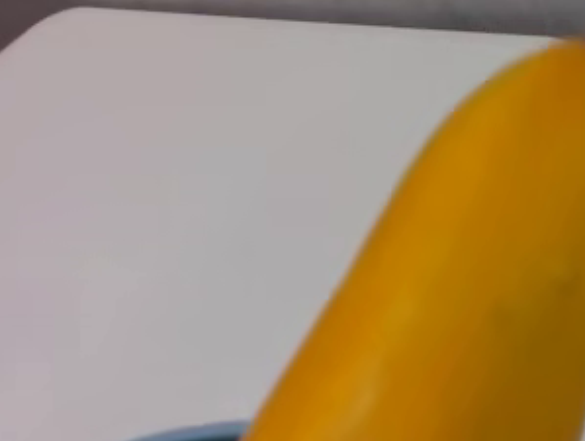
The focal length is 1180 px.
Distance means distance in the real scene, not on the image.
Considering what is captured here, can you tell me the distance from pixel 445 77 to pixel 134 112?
0.545 feet

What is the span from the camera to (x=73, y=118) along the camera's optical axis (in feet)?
2.110

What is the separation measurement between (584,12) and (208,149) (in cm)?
19.4

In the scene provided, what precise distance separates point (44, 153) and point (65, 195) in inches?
1.56

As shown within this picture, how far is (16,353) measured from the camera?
1.634ft

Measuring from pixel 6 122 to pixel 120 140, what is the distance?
0.087 metres

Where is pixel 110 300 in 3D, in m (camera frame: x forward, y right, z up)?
(0.515, -0.077, -0.035)

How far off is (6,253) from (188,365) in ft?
0.432

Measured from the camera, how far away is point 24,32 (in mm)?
834

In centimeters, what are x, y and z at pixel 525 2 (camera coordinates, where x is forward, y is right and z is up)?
(58.9, 11.6, 10.8)

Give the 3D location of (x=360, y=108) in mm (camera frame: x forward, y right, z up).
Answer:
(578, 33, 54)

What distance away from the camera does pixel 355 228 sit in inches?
19.69

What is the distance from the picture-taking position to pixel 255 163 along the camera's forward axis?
0.562 metres

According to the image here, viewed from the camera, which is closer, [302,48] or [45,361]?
[45,361]

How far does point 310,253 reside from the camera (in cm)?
49.8

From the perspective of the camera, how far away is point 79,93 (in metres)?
0.665

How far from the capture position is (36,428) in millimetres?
458

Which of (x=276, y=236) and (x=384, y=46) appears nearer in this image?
(x=276, y=236)

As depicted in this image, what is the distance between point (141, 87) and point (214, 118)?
2.63 inches

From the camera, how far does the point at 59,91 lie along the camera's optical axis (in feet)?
2.219

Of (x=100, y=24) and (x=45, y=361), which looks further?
(x=100, y=24)
